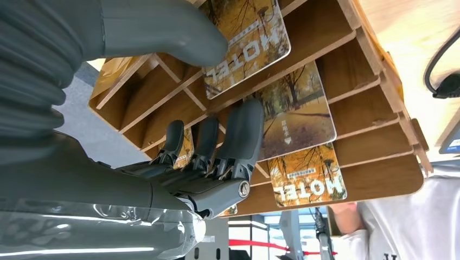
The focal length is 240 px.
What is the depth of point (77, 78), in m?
1.455
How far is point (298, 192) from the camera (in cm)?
19.5
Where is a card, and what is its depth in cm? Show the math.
Pixel: (305, 174)
Opposite edges: (273, 188), (340, 170)
Size in the image = √((340 − 273)² + (188 − 170)²) = 69 px
True size ≈ 5.6 cm
Distance = focal length × true size / size in the image = 240 × 5.6 / 69 = 19.5 cm
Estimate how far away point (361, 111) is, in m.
0.161
